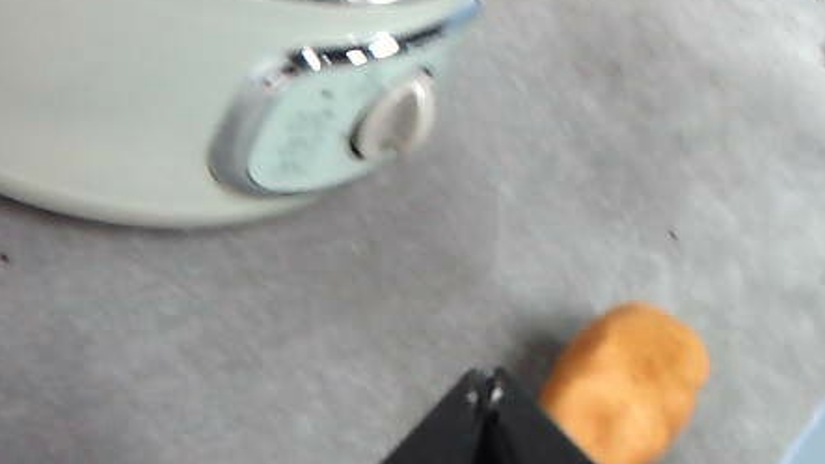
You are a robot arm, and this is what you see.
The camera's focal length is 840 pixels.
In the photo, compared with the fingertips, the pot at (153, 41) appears higher.
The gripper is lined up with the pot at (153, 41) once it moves 96 mm left and 36 mm up.
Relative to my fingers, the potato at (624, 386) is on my right.
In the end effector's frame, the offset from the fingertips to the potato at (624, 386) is 57 mm right, 112 mm down and 188 mm forward.
